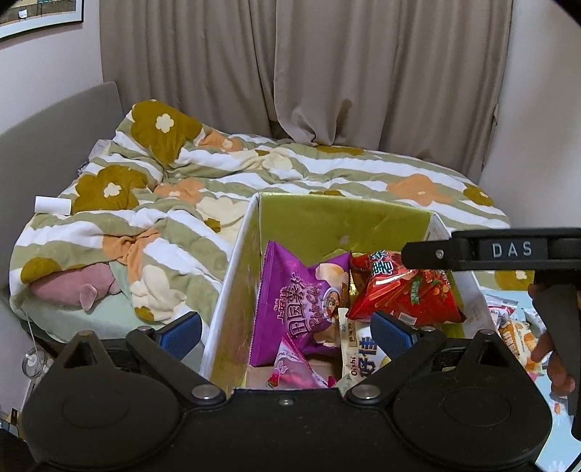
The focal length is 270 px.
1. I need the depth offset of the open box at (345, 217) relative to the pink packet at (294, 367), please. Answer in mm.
115 millimetres
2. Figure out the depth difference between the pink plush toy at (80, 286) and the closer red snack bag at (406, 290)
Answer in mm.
291 millimetres
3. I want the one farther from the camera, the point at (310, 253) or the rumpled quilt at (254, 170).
the rumpled quilt at (254, 170)
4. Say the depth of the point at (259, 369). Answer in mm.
286 millimetres
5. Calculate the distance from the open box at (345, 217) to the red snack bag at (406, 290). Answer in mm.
143 millimetres
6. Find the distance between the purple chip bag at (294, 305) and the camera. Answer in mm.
265 millimetres
